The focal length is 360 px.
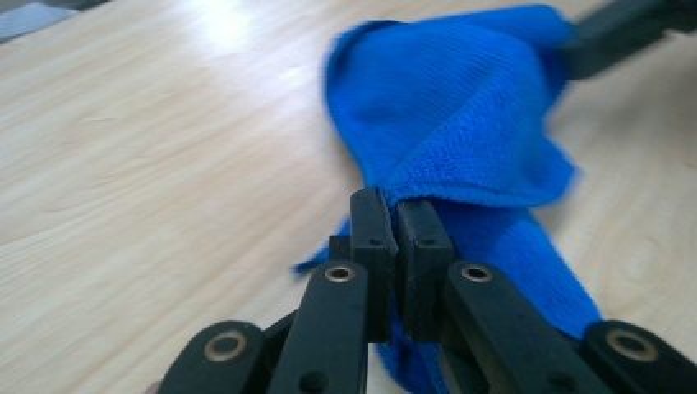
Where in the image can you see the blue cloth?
(461,123)

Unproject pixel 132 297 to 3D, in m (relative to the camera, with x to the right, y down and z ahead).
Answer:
(-0.097, 0.045, 0.158)

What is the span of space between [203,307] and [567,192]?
0.582 ft

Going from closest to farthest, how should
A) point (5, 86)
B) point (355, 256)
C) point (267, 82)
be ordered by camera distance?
point (355, 256)
point (267, 82)
point (5, 86)

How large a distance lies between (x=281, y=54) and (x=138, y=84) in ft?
0.349

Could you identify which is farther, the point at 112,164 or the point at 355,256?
the point at 112,164

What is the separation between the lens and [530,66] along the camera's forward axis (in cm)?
14.8

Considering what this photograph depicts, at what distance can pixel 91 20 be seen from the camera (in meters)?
0.330

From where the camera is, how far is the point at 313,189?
0.187 meters

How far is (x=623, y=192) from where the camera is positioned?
0.170 m

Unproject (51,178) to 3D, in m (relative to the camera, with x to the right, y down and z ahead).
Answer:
(-0.175, -0.011, 0.208)

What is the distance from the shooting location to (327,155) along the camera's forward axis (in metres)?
0.200

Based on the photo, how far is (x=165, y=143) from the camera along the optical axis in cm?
21.8

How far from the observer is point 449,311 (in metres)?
0.072

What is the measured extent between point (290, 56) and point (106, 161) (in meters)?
0.141

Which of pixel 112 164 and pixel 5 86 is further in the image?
pixel 5 86

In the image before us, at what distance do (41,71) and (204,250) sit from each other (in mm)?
243

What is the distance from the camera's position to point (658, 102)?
8.10 inches
